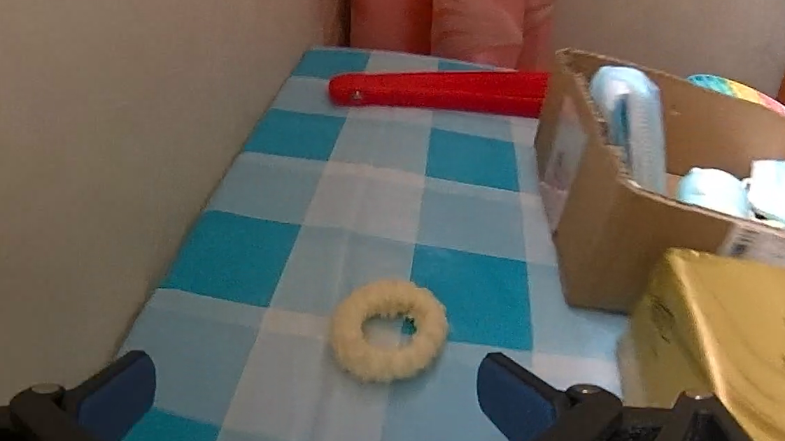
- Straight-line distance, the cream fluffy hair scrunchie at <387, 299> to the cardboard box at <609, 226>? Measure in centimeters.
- Just about 9.3 cm.
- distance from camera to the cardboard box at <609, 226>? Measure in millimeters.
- 180 mm.
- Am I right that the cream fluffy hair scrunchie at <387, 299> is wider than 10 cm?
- no
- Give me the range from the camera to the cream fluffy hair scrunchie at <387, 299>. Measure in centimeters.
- It's roughly 20.5 cm from the lens.
